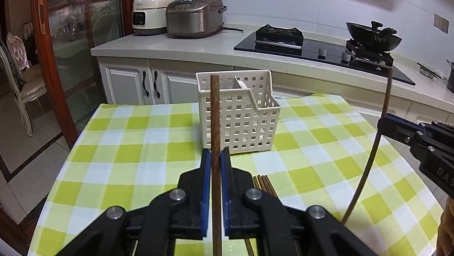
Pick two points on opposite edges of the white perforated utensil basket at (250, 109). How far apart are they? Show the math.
Real span ≈ 16.0 cm
Edge pixels: (236, 70), (243, 152)
Span in the image = √((243 - 236)² + (152 - 70)²) = 82 px
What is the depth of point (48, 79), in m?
0.796
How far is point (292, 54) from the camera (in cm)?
70.2
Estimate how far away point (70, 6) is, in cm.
83.4
